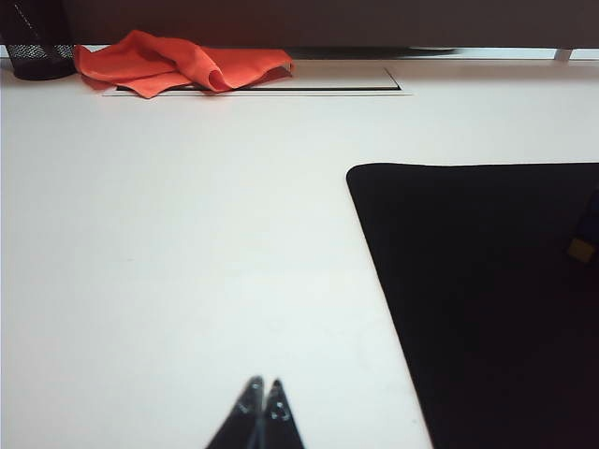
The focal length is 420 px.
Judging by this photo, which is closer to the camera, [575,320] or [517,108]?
[575,320]

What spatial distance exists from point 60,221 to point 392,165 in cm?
29.3

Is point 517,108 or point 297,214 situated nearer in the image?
point 297,214

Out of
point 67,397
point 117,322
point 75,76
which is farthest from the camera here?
point 75,76

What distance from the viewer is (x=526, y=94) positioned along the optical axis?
58.5cm

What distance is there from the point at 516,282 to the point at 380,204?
0.12 meters

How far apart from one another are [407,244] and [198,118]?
299 millimetres

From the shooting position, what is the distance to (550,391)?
0.23 metres

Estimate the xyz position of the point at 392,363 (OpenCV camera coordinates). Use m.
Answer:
(0.048, 0.078, 0.242)

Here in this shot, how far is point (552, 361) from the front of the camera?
0.24 meters

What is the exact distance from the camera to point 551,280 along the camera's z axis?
0.966 ft

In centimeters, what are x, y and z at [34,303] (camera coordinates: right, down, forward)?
(-17.1, 4.9, 26.8)

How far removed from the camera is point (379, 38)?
2.169 ft

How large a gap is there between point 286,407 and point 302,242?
0.13 metres

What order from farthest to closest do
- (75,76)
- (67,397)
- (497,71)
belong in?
(497,71)
(75,76)
(67,397)

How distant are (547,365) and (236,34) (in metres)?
0.59

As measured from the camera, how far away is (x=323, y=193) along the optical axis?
377mm

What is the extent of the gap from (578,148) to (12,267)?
1.753ft

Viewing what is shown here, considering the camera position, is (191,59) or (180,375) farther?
(191,59)

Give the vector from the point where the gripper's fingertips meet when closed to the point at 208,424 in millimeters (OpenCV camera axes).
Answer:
(-40, 61, 117)

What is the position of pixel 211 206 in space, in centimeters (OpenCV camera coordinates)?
(-8.0, -1.6, 35.6)

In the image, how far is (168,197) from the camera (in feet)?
1.19

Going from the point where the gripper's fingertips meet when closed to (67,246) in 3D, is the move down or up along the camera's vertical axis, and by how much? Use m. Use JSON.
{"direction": "up", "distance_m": 0.023}

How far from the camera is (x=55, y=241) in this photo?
315 millimetres

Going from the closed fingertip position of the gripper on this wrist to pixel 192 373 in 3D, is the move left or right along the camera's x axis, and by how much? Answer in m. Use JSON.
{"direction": "left", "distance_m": 0.054}

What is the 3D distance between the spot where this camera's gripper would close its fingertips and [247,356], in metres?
0.15

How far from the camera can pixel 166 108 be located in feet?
1.68
